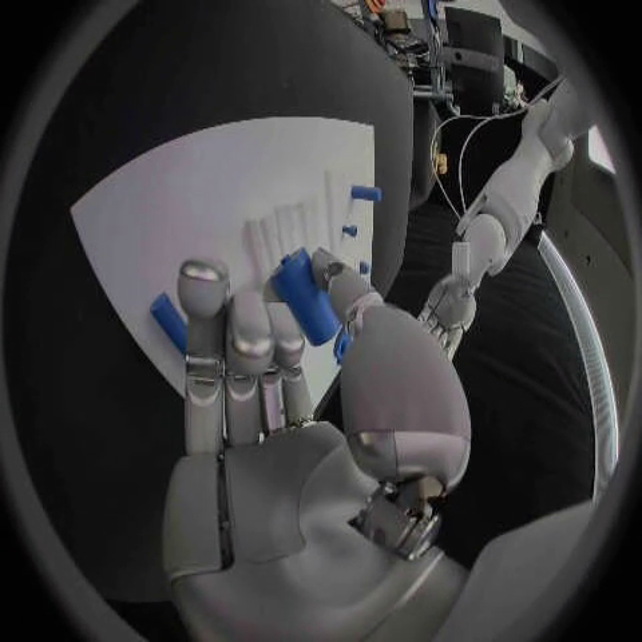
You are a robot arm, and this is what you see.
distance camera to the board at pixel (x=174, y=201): 8.6 centimeters
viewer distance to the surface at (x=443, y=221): 171.7 centimeters
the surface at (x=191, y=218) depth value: 10.0 centimeters
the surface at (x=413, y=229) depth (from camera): 164.3 centimeters
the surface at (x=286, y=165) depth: 14.6 centimeters
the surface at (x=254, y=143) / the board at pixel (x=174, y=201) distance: 7.3 centimeters
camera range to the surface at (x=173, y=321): 9.4 centimeters
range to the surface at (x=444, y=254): 133.5 centimeters
